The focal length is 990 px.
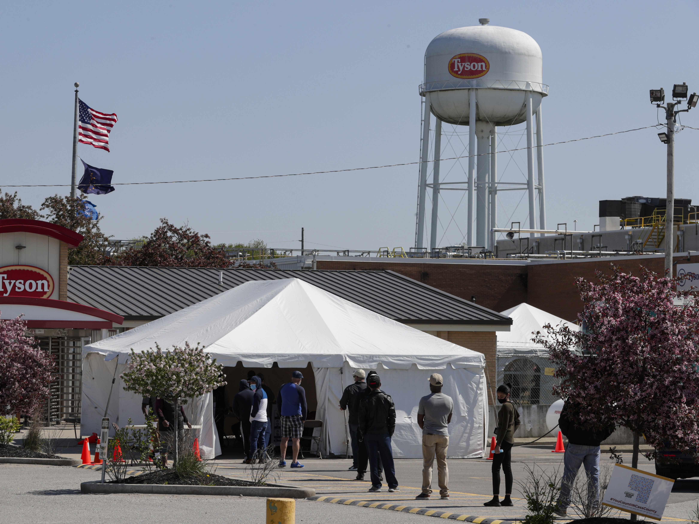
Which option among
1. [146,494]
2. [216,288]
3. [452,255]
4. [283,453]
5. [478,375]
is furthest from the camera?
[452,255]

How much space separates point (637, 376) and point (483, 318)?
17.5 m

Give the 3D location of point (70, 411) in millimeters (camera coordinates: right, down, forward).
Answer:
(-7562, 4050, 26870)

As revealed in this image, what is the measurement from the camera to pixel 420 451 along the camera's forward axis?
20314 millimetres

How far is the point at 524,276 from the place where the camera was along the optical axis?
5007 cm

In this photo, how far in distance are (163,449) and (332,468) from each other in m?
4.00

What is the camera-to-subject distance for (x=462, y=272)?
49129 mm

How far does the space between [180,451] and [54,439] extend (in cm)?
746

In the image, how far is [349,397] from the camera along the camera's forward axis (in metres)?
16.6

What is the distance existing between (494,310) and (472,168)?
744 cm

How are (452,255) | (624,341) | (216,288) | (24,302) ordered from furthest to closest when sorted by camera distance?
(452,255)
(216,288)
(24,302)
(624,341)

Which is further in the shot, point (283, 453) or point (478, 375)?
point (478, 375)

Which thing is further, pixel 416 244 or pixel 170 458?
pixel 416 244

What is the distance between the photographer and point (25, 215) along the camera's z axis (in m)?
47.8

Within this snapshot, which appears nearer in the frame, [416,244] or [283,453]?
[283,453]

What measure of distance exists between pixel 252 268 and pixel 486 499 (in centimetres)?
2601

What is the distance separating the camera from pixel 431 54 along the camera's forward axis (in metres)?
51.8

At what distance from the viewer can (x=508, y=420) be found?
13517mm

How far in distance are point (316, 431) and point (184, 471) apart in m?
6.11

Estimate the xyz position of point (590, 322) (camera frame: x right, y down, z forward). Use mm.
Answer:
(2592, 648, 10709)

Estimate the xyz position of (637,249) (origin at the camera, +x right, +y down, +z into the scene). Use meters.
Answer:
(14.26, -0.64, 49.44)

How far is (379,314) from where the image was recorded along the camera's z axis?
24557 mm

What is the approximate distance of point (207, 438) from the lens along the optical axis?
19.2 metres
